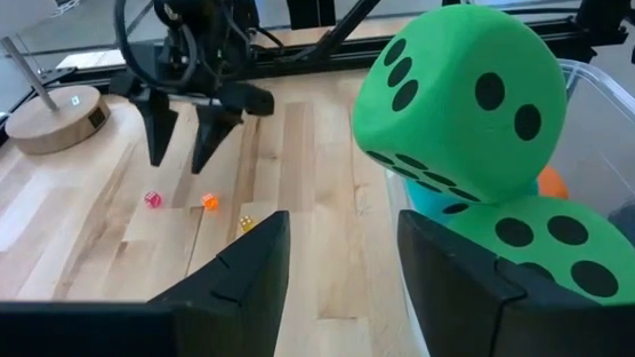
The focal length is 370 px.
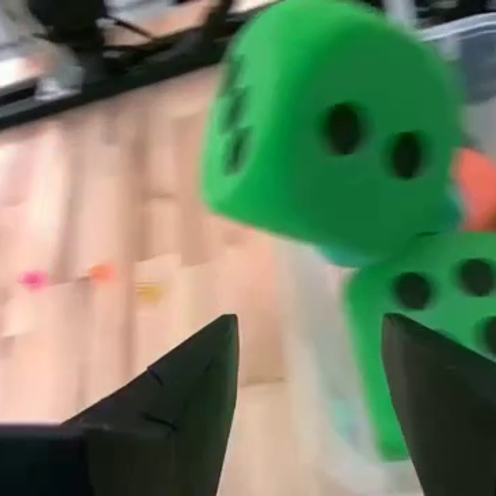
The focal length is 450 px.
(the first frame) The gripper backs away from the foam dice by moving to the left.
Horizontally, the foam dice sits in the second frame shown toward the right.
